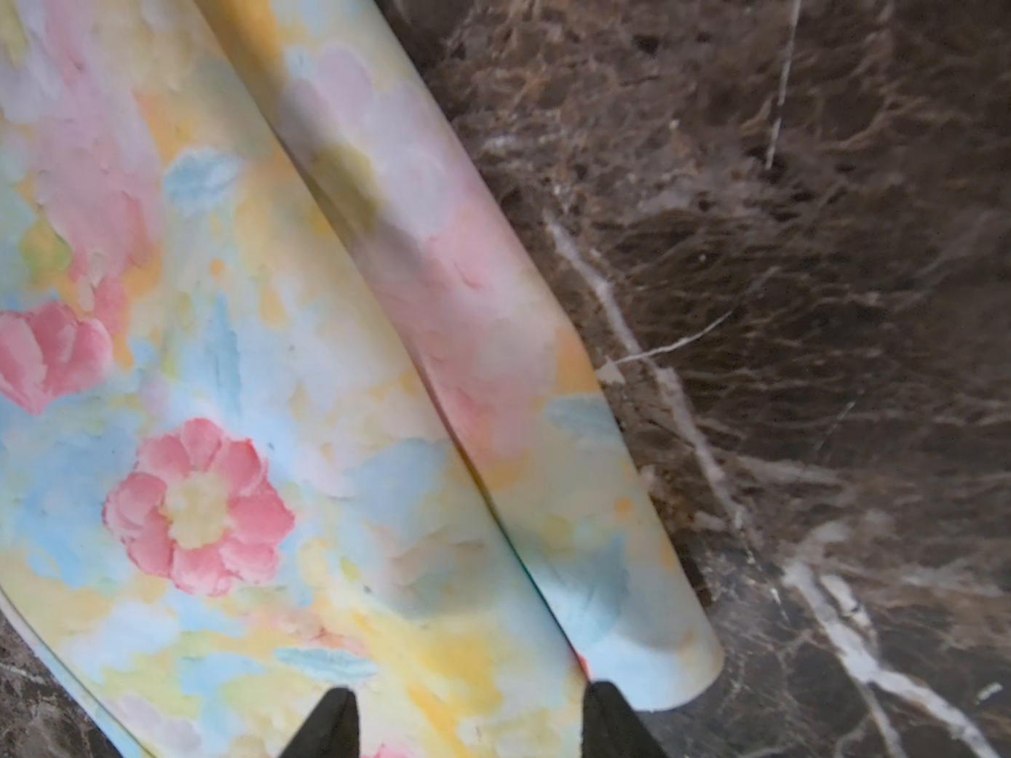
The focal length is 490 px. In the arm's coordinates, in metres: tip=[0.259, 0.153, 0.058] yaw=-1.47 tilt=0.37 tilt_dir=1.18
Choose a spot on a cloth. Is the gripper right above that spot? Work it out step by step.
Cloth: at (168, 310)
Where the gripper would land: (494, 644)
Offset right in the picture ~ -0.080 m
Offset up in the picture ~ 0.068 m
Picture right, in the arm's axes = (cos(yaw), sin(yaw)) = (cos(-1.47), sin(-1.47)) = (0.101, -0.995)
Picture up, in the arm's axes = (-sin(yaw), cos(yaw)) = (0.995, 0.101)
Move = offset right * picture right + offset up * picture up = -0.080 * (0.101, -0.995) + 0.068 * (0.995, 0.101) = (0.060, 0.086) m
Goal = tip + move = (0.259, 0.153) + (0.060, 0.086) = (0.319, 0.239) m
Length of the move = sqrt(0.060**2 + 0.086**2) = 0.105 m
Lined up (within 0.02 m)? 0.105 >= 0.02, so no
